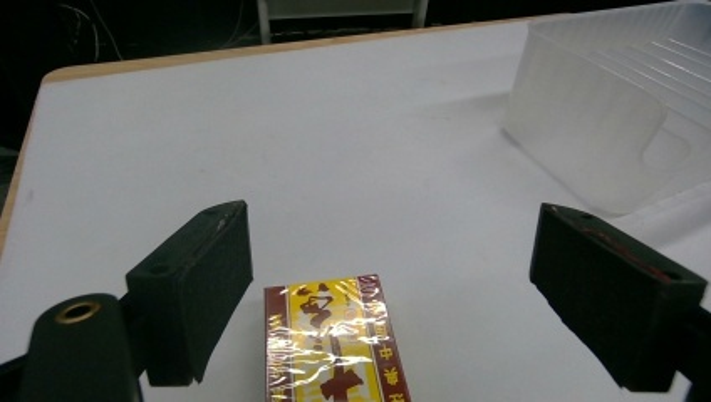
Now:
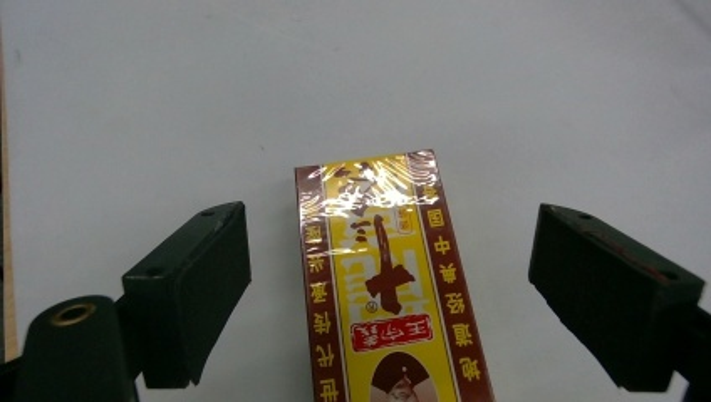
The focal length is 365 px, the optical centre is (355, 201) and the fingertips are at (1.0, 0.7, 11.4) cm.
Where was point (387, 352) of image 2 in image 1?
out of view
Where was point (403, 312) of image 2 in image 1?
out of view
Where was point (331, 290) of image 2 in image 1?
[289, 393]
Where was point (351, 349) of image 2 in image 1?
out of view
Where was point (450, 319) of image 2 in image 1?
out of view
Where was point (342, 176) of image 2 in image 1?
[304, 295]
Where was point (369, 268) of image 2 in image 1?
[324, 373]
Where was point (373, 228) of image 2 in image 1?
[328, 338]
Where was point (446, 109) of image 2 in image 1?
[389, 244]
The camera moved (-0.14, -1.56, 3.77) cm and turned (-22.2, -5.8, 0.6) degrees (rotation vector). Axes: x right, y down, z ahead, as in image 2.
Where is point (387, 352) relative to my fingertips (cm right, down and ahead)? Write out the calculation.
Same point in image 1: out of view, so can't triangulate
Estimated depth ≈ 12.4 cm
Right of the camera = (x − centre x) × depth ÷ focal length = (387 − 355) × 12.4 ÷ 365 = 1.1 cm
Down from the camera = (y − centre y) × depth ÷ focal length = (352 − 201) × 12.4 ÷ 365 = 5.1 cm
From the fingertips = (right, down, depth) − fingertips = (1.1, 5.1, 12.4) − (1.0, 0.7, 11.4) = (0.1, 4.4, 1.0) cm
Would the fingertips close on that exact spot? no
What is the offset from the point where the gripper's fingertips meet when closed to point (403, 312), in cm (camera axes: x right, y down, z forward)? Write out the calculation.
Same point in image 1: out of view, so can't triangulate
Estimated depth ≈ 12.9 cm
Right of the camera = (x − centre x) × depth ÷ focal length = (403 − 355) × 12.9 ÷ 365 = 1.7 cm
Down from the camera = (y − centre y) × depth ÷ focal length = (312 − 201) × 12.9 ÷ 365 = 3.9 cm
From the fingertips = (right, down, depth) − fingertips = (1.7, 3.9, 12.9) − (1.0, 0.7, 11.4) = (0.7, 3.2, 1.5) cm
Would the fingertips close on that exact spot? no
